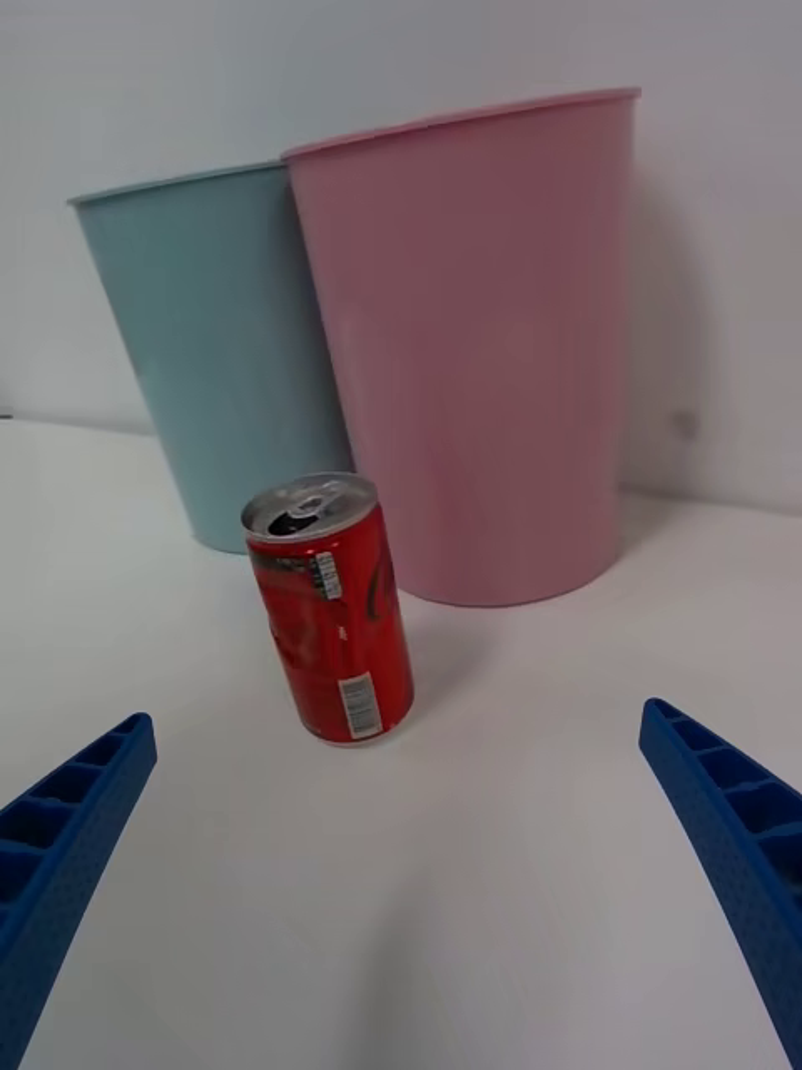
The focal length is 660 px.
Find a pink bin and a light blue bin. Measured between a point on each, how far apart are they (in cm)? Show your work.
Pink bin: at (475, 310), depth ≈ 27.2 cm
Light blue bin: at (216, 306), depth ≈ 35.5 cm
Offset across the image ≈ 13.4 cm
Depth offset = 35.5 − 27.2 = 8.3 cm
Straight-line distance = √(offset across the image² + depth offset²) = √(13.4² + 8.3²) = 15.8 cm
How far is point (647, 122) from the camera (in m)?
0.333
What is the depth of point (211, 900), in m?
0.223
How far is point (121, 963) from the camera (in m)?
0.209
